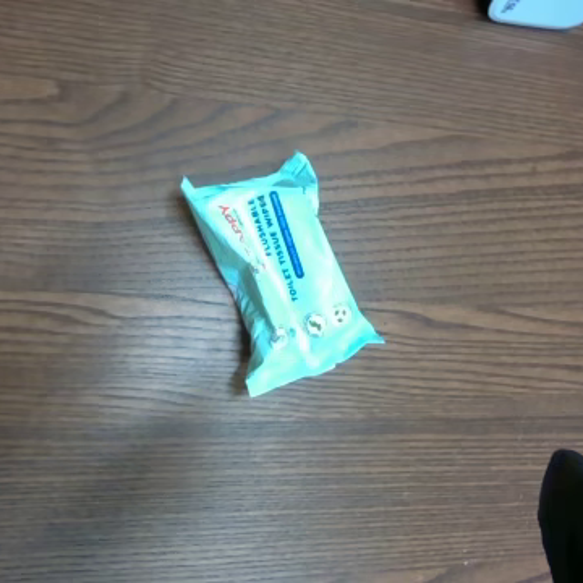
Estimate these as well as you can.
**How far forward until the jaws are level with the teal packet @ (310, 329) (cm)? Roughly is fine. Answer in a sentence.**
The forward offset of the teal packet from the gripper's fingertips along the tool axis is 18 cm.

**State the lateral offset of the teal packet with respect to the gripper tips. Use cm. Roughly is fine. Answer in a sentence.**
Lining my fingers up with the teal packet takes a sideways move of 3 cm right.

